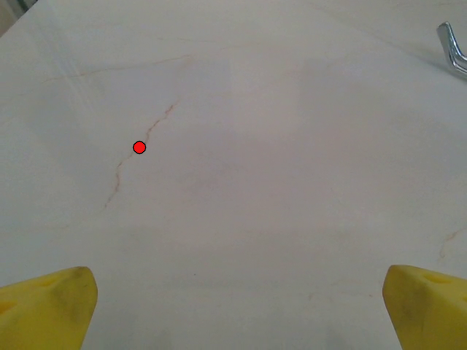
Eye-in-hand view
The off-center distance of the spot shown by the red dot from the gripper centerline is 67 mm left.
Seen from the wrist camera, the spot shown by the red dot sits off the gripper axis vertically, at 3 mm up.
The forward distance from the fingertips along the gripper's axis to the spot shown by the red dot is 117 mm.
